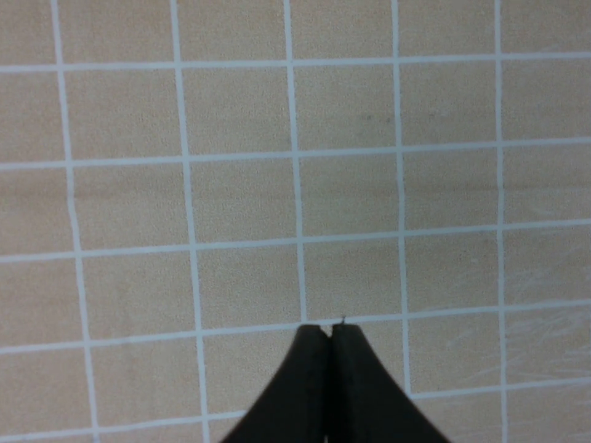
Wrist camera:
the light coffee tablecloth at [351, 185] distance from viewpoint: 0.247 m.
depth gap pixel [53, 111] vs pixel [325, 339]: 0.125 m.
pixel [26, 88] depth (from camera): 0.230 m.
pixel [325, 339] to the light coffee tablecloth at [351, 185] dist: 0.147 m.
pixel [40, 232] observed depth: 0.235 m.
